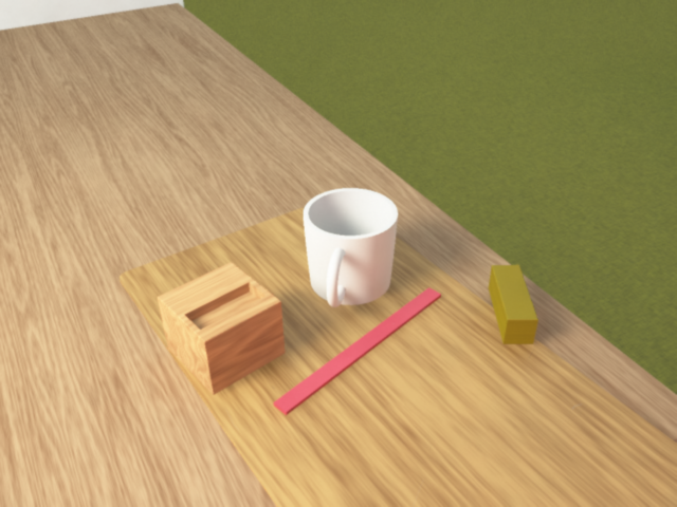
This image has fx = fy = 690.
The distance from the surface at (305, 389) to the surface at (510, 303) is 19.9 cm.
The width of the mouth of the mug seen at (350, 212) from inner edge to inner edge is 8.0 cm.
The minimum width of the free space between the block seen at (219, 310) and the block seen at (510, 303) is 19.5 cm.
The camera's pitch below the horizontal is 36°.
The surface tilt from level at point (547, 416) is 0°.
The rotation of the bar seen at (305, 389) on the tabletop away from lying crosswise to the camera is 46°.
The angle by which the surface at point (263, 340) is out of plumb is 0°.
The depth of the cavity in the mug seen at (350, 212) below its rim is 7.4 cm.
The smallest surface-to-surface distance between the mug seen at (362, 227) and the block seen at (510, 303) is 9.5 cm.
